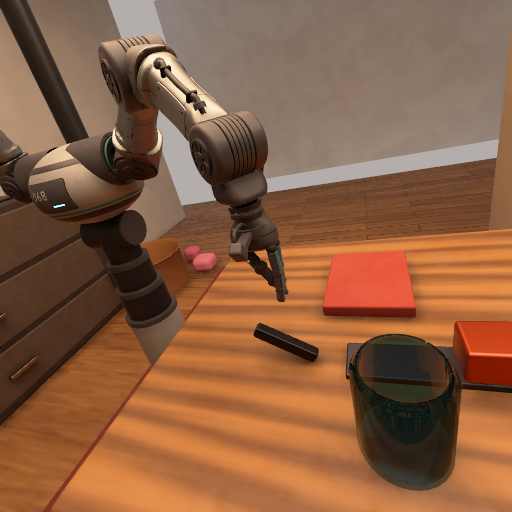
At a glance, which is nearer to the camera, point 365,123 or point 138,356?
point 138,356

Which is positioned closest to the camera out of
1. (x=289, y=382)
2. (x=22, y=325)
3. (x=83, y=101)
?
(x=289, y=382)

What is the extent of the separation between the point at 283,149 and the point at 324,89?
3.219 ft

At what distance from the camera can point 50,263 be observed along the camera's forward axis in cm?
173.6

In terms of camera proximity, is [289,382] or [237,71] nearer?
[289,382]

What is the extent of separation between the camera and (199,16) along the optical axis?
13.522 ft

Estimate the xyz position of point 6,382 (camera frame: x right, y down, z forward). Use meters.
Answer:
(-1.246, 0.632, 1.494)

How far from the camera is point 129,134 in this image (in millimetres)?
515

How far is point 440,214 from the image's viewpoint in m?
2.363

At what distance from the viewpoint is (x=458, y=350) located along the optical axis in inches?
13.93

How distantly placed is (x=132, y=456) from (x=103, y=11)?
13.044ft

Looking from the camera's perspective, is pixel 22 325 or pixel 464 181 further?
pixel 464 181

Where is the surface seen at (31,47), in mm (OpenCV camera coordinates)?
(-456, -424, 608)

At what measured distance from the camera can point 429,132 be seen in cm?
400.3

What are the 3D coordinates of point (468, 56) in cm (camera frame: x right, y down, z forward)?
(250.4, -235.1, 352.6)

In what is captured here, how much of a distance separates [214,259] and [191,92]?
2.163 meters

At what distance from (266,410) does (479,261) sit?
46.1 cm

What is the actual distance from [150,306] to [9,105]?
2.295 metres

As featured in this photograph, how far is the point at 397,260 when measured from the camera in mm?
565

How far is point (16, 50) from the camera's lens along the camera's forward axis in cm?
219.4

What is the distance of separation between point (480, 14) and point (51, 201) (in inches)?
186.71

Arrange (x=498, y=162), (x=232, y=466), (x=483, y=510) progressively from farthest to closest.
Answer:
(x=498, y=162) → (x=232, y=466) → (x=483, y=510)

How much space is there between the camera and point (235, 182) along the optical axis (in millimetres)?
302
